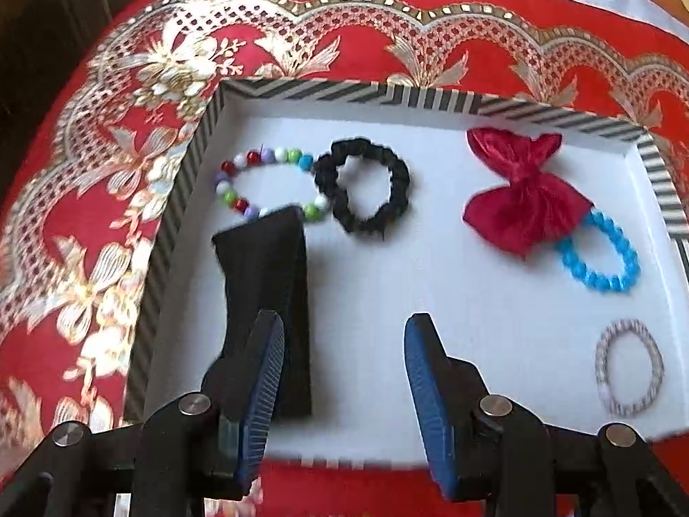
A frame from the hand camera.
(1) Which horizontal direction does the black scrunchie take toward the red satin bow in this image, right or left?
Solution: right
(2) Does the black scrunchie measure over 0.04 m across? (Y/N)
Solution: Y
